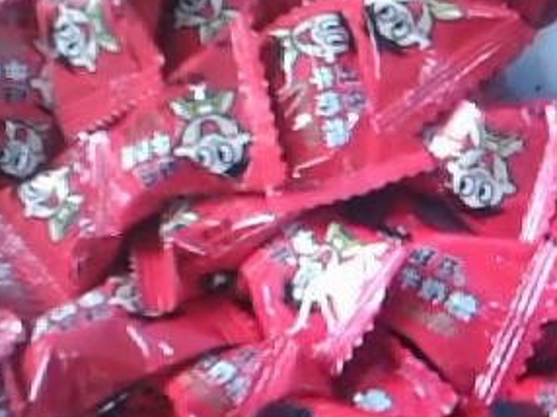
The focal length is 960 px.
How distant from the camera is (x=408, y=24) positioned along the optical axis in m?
0.160

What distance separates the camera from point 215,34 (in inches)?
7.38

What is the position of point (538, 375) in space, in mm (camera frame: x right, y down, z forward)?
(41, 27, 149)

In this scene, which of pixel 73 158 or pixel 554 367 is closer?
pixel 554 367

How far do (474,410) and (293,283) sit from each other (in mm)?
37

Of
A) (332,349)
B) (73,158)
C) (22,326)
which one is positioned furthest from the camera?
(73,158)

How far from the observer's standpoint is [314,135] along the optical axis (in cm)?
16.5

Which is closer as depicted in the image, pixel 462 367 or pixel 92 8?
pixel 462 367

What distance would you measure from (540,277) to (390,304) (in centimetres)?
2.5

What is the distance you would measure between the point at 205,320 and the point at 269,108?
4.0 centimetres

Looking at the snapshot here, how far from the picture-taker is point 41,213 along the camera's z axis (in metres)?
0.189

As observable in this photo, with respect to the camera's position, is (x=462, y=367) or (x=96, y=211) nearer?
(x=462, y=367)

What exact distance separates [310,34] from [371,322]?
5.4cm

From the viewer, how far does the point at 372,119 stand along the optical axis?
0.163 metres

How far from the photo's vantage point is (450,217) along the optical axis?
0.542 feet

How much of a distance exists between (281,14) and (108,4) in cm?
3.5

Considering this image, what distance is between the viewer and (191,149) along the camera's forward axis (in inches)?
6.61

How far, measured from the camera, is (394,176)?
0.160 metres

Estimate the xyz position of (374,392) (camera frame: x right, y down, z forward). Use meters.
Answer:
(0.015, 0.029, 0.152)

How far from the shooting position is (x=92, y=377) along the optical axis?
16.6cm

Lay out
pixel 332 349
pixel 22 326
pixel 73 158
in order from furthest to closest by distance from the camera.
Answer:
pixel 73 158 > pixel 22 326 > pixel 332 349

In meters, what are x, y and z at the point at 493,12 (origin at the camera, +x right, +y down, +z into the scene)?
(0.036, -0.033, 0.158)

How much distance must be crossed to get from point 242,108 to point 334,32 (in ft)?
0.072
